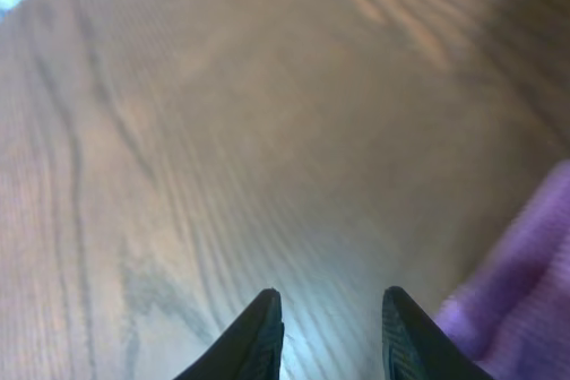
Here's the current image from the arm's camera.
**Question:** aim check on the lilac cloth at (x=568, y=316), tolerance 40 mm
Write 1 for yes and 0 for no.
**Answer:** 0

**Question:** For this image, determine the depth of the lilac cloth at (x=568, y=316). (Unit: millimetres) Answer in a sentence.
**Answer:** I'd say 134 mm.

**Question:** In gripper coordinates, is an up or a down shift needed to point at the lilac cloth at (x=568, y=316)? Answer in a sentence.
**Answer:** It's down.

